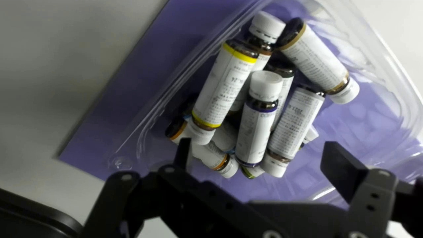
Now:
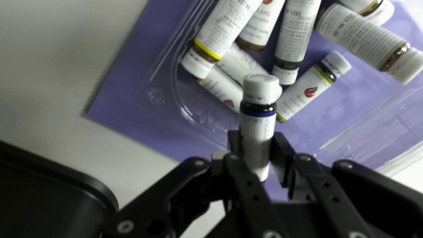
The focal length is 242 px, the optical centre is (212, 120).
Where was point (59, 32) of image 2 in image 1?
[31, 84]
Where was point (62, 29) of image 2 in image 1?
[34, 81]
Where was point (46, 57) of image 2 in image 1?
[17, 105]
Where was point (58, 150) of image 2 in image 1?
[28, 187]
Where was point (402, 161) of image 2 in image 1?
hidden
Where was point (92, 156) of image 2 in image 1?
[63, 194]
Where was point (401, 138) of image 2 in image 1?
hidden
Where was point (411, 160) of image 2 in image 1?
hidden
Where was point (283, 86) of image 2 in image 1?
hidden
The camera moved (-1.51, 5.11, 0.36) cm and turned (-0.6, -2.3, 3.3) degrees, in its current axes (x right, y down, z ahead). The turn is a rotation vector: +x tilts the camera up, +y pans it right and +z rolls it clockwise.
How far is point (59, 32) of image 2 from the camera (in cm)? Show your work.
Same point in image 1: (31, 84)
Lens distortion: small
Without the rotation = (31, 84) rotated by (0.6, 2.3, -3.3) degrees = (44, 92)
Disparity in y = 92 - 32 = 60 px
Pixels from centre = 92 - 120 = -28 px
Depth = (focal length * move down - pixels from centre * move ahead) / disparity = (242 * 5.11 - (-28) * 0.36) / 60 = (1236.62 - (-10.08)) / 60 = 1246.7 / 60 = 20.8 cm
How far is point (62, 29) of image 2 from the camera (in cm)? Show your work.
Same point in image 1: (34, 81)
Lens distortion: small
Without the rotation = (34, 81) rotated by (0.6, 2.3, -3.3) degrees = (46, 89)
Disparity in y = 89 - 29 = 60 px
Pixels from centre = 89 - 120 = -31 px
Depth = (focal length * move down - pixels from centre * move ahead) / disparity = (242 * 5.11 - (-31) * 0.36) / 60 = (1236.62 - (-11.16)) / 60 = 1247.78 / 60 = 20.8 cm
